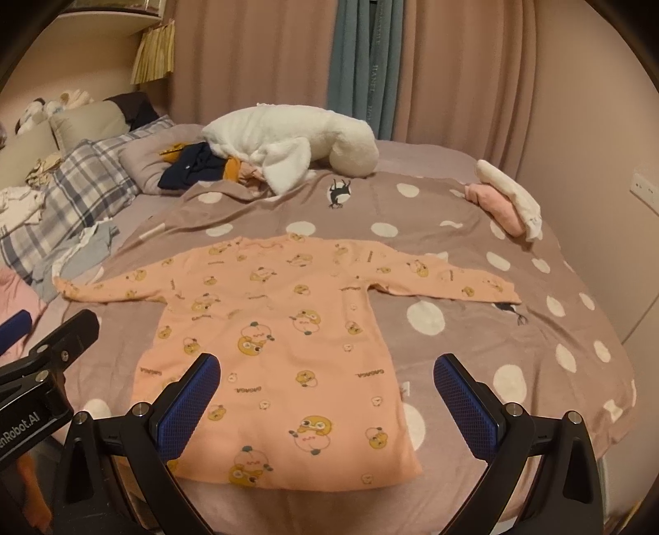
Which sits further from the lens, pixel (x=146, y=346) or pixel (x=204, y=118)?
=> Pixel (x=204, y=118).
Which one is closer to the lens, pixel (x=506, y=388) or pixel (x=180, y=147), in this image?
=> Pixel (x=506, y=388).
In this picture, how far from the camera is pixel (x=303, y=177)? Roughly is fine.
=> 25 in.
